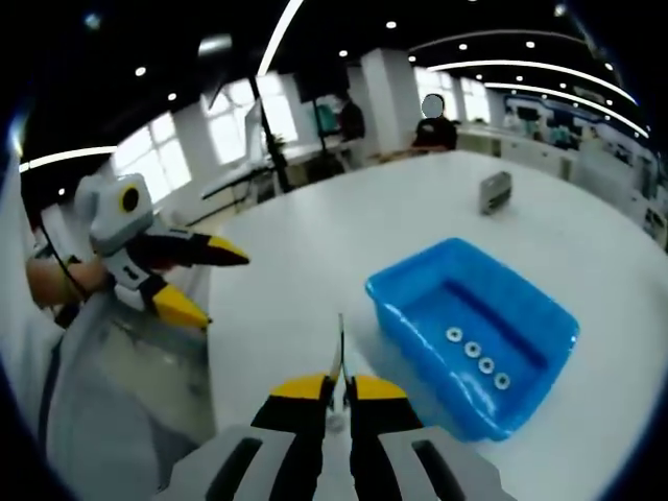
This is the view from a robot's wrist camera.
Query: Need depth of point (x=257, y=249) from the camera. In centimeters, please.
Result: 40.8 centimeters
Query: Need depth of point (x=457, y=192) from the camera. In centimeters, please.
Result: 45.1 centimeters
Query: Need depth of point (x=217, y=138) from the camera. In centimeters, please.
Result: 294.1 centimeters
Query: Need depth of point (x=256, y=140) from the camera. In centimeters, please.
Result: 68.9 centimeters
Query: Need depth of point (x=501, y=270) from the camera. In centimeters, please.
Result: 16.4 centimeters
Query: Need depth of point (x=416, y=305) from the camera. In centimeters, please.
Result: 22.0 centimeters
